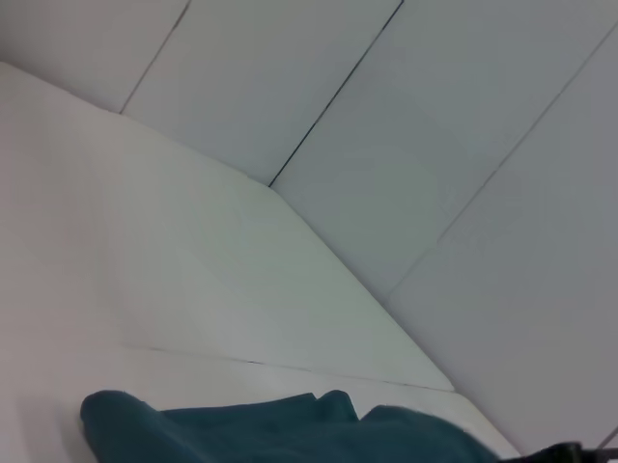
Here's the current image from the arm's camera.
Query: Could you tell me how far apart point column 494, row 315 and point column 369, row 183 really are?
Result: 0.333 m.
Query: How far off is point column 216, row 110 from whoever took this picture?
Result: 1.042 m.
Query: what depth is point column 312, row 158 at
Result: 1.182 m.
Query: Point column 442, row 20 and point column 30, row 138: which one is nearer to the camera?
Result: Point column 30, row 138.
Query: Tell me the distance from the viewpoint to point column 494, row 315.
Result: 0.899 m.
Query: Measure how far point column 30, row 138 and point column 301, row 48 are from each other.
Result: 0.554 m.
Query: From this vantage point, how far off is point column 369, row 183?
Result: 1.086 m.
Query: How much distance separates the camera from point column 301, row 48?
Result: 1.059 m.
